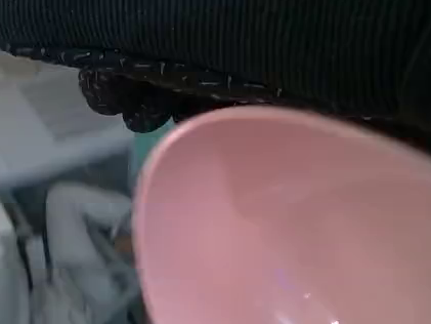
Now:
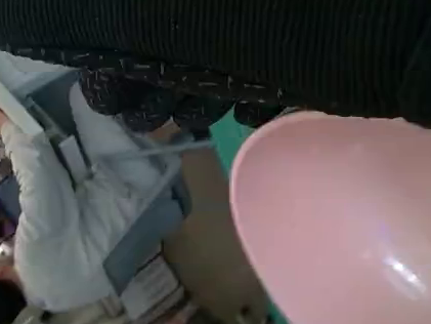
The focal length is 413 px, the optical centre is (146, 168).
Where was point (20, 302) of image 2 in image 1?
out of view
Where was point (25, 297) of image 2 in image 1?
out of view
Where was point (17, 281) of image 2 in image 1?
out of view
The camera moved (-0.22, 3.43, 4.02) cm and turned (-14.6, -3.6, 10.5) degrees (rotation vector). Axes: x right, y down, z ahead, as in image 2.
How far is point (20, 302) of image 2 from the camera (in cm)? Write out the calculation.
In image 1: out of view, so can't triangulate
Depth by eye ≈ 133.2 cm
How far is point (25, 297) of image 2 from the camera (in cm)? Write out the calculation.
In image 1: out of view, so can't triangulate
Depth by eye ≈ 133.7 cm
